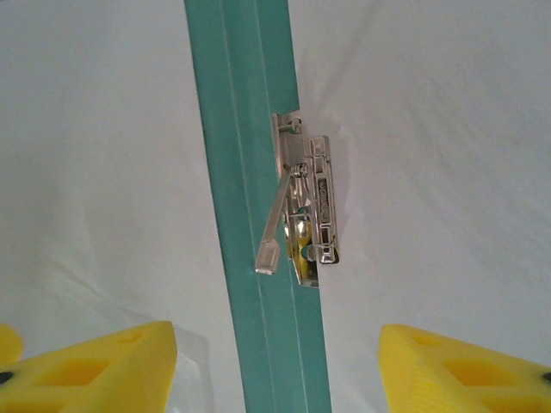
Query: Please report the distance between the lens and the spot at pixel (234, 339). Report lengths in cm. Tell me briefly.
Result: About 20.5 centimetres from the camera.
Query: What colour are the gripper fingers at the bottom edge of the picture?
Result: Yellow
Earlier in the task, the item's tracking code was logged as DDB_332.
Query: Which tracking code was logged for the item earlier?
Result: DDB_332
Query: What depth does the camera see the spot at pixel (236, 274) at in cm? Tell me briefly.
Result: Somewhere near 20.2 centimetres.
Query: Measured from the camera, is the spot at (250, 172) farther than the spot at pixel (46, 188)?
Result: No
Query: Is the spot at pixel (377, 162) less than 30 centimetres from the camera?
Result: Yes
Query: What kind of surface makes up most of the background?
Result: The background is mostly a plain, pale whitish-grey surface with faint creases.
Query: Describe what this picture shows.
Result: A shiny metal clip with a lever sits on a green strip running across a pale surface, with parts of a yellow gripper showing at the lower corners.
